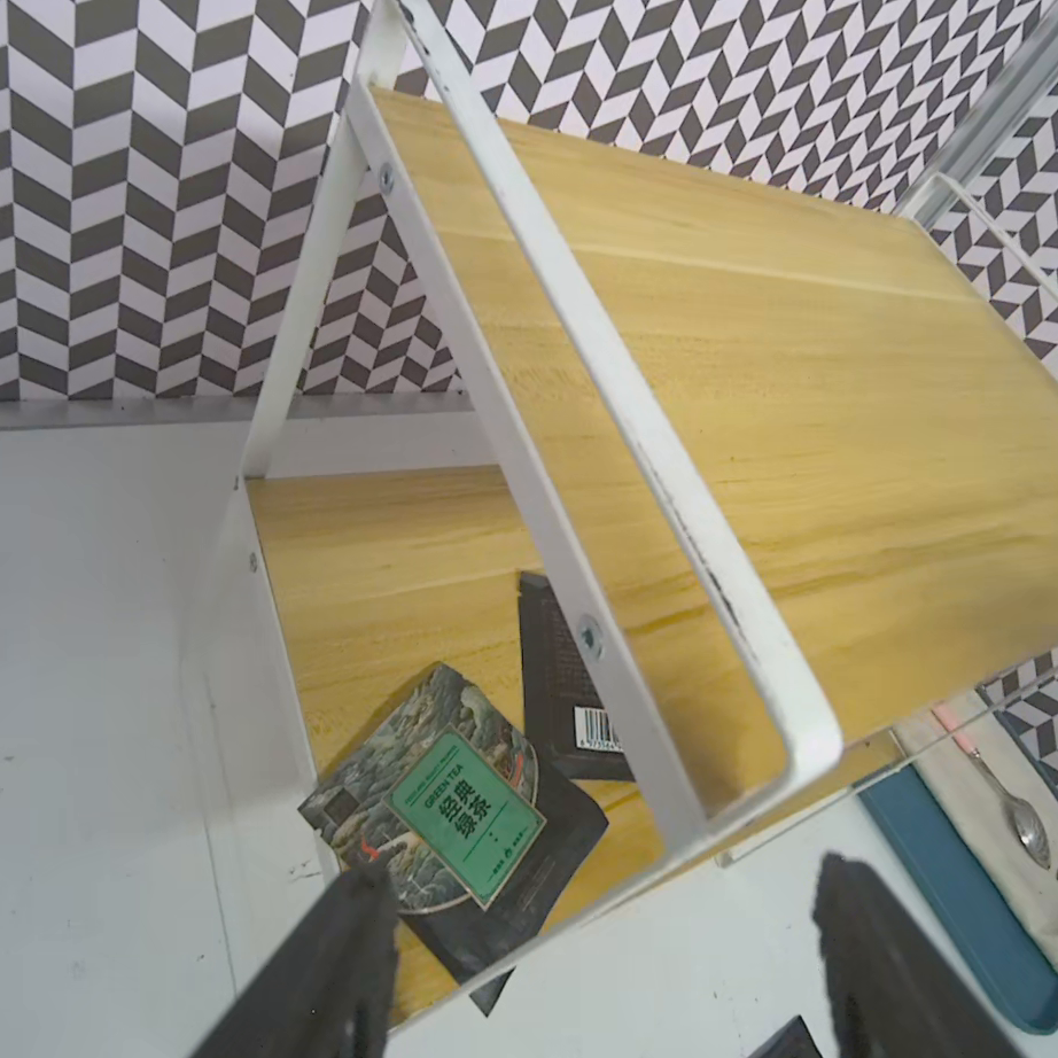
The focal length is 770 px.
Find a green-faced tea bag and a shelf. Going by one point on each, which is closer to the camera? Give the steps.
Green-faced tea bag: at (456, 803), depth ~ 27.0 cm
Shelf: at (834, 420), depth ~ 22.3 cm
Depths: 22.3 < 27.0
Closer to the camera: shelf
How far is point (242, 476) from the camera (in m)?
0.317
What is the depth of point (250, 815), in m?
0.383
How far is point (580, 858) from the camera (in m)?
0.281
